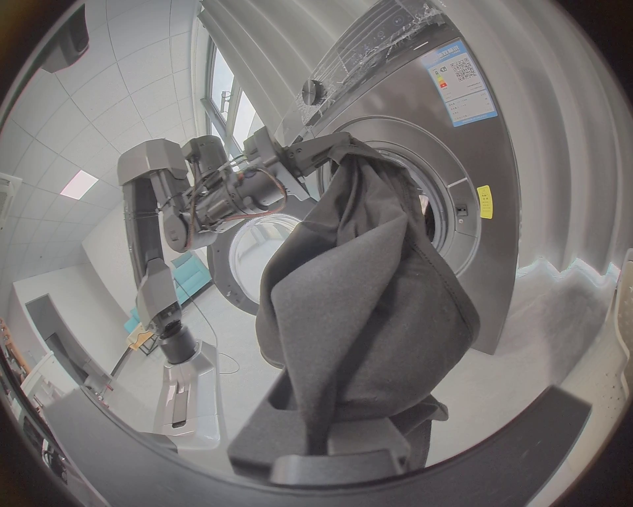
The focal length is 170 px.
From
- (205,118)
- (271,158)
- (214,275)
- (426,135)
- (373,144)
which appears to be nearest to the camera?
(271,158)

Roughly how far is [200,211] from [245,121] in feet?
7.847

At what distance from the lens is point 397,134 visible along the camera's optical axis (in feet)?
0.805

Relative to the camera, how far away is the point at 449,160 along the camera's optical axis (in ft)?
0.673

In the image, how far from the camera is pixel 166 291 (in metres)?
0.265

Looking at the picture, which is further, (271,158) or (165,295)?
(165,295)

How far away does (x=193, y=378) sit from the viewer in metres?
0.255

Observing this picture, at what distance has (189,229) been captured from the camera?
18.9 cm

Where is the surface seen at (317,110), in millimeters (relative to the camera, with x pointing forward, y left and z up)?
(313, -2, 319)

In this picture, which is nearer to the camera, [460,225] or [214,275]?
[460,225]

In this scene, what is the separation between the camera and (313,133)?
378mm

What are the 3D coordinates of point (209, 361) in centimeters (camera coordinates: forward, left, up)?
(29.9, 23.7, -23.9)

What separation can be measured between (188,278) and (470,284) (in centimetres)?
426.9

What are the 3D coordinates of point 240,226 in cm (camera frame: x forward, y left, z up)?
(48.7, 23.0, 8.1)

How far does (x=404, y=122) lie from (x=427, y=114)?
0.045 metres

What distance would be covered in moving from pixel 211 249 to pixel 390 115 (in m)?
0.563

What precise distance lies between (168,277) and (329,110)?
0.471 metres

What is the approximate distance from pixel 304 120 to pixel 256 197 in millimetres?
322

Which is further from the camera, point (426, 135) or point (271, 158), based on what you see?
point (426, 135)

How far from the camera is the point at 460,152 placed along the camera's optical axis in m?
0.181

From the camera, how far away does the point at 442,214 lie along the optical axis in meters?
0.270

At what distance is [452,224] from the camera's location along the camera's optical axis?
26.8 cm

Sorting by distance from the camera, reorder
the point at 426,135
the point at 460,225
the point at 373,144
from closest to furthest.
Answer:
the point at 426,135 < the point at 460,225 < the point at 373,144
